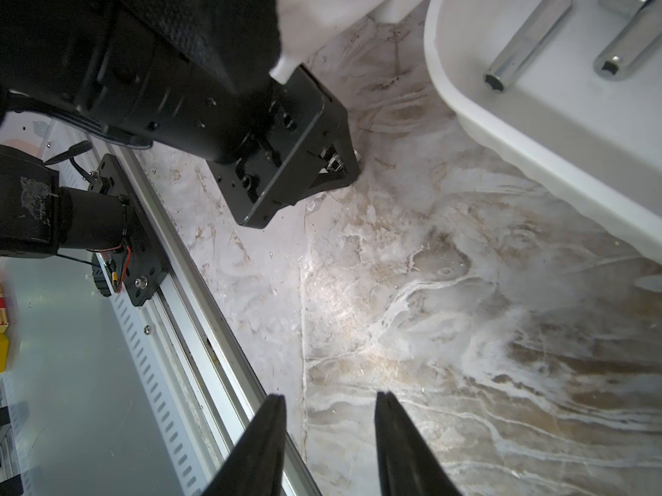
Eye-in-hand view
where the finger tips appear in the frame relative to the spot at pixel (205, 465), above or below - Above.
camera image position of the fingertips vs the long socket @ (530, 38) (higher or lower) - Lower.
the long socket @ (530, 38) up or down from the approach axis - Up.
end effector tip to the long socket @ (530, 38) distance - 8.2 in.
